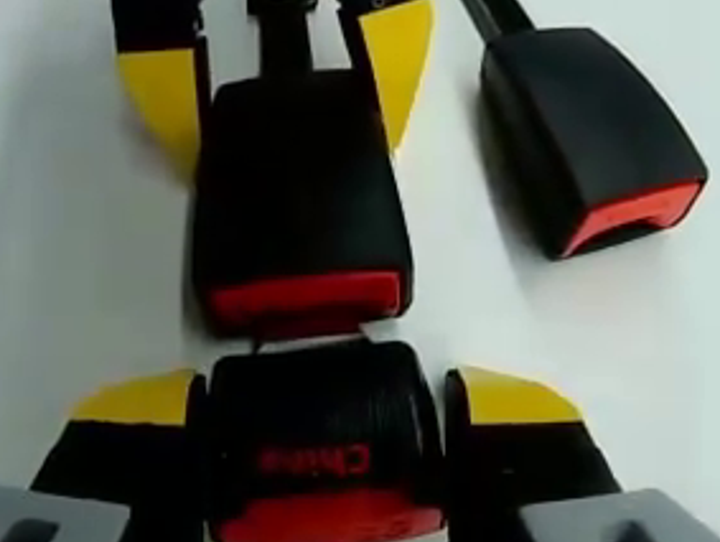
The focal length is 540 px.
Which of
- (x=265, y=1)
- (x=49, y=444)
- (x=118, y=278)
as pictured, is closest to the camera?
(x=49, y=444)

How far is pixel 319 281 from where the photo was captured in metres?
0.121

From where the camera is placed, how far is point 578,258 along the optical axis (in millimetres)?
157

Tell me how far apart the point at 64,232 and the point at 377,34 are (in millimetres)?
115

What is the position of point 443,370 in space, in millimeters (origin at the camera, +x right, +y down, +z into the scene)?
(22, 27, 142)

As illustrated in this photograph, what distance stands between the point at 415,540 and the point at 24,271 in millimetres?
138

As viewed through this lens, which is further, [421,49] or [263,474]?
[421,49]

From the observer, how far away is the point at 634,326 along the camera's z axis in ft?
0.485

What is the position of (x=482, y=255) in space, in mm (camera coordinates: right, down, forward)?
(36, -4, 157)

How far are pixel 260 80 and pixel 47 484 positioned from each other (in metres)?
0.126

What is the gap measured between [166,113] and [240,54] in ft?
0.216

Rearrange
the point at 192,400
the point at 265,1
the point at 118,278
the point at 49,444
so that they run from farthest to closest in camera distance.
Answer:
the point at 265,1 > the point at 118,278 > the point at 49,444 > the point at 192,400

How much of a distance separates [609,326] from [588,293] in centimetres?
1.2

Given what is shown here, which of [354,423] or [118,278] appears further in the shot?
[118,278]

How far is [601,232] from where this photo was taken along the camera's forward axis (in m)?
0.149

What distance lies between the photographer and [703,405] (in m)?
0.137

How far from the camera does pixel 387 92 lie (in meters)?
0.148

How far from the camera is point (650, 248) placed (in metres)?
0.159

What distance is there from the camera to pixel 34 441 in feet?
0.417

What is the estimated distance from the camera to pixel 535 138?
14.5 centimetres

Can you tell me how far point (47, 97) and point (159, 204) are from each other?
3.00 inches

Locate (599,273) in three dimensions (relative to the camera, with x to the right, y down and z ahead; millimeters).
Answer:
(73, 4, 155)

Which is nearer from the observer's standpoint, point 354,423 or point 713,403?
point 354,423
